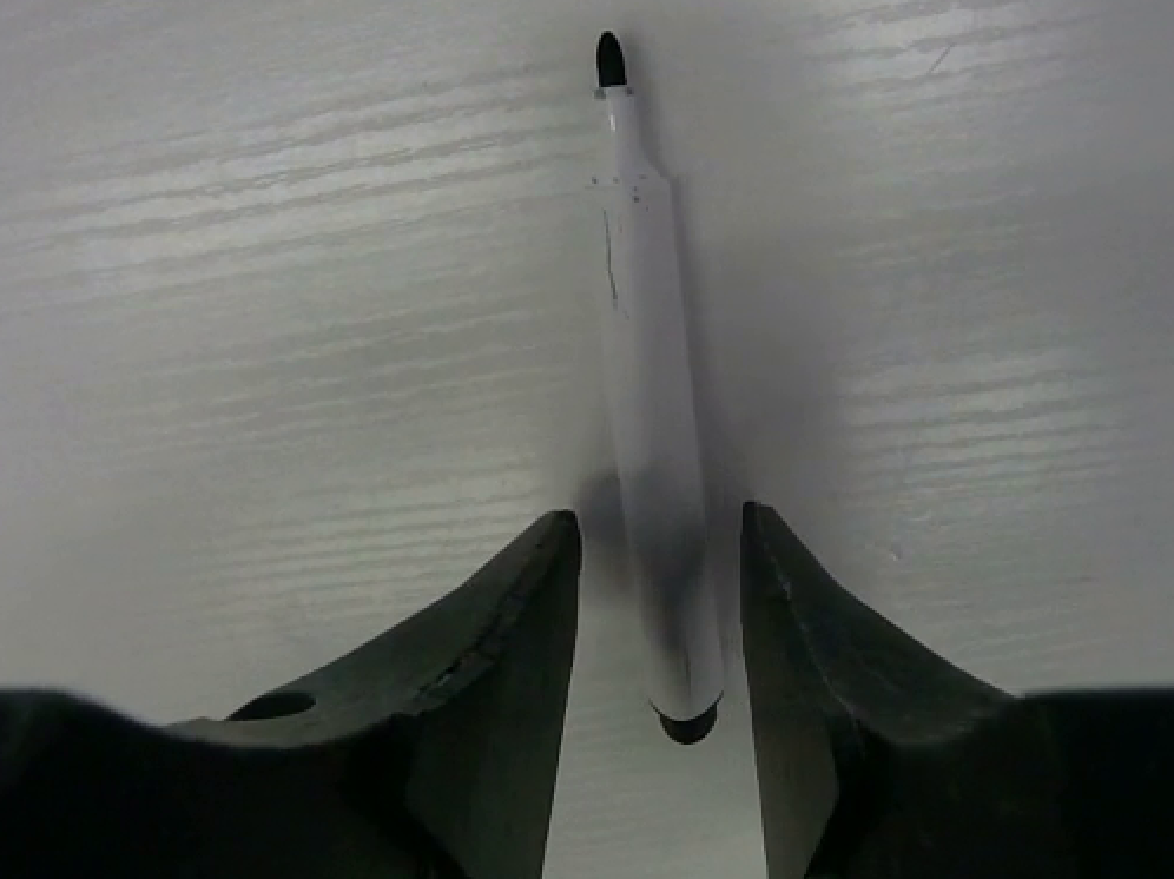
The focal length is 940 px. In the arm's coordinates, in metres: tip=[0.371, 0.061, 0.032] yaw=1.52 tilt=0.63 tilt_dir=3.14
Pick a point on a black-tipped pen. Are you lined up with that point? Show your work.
Black-tipped pen: at (609, 55)
Spot straight below the gripper: (658, 525)
Error right in the picture ≈ -0.005 m
Error up in the picture ≈ 0.072 m
Picture right, in the arm's axes = (cos(yaw), sin(yaw)) = (cos(1.52), sin(1.52)) = (0.051, 0.999)
Picture up, in the arm's axes = (-sin(yaw), cos(yaw)) = (-0.999, 0.051)
Move = error right × picture right + error up × picture up = -0.005 × (0.051, 0.999) + 0.072 × (-0.999, 0.051) = (-0.072, -0.001) m
New position = tip + move = (0.371, 0.061) + (-0.072, -0.001) = (0.299, 0.060) m
Length of the move = √((-0.072)² + (-0.001)²) = 0.072 m
Lined up (within 0.02 m)? 0.072 ≥ 0.02, so no
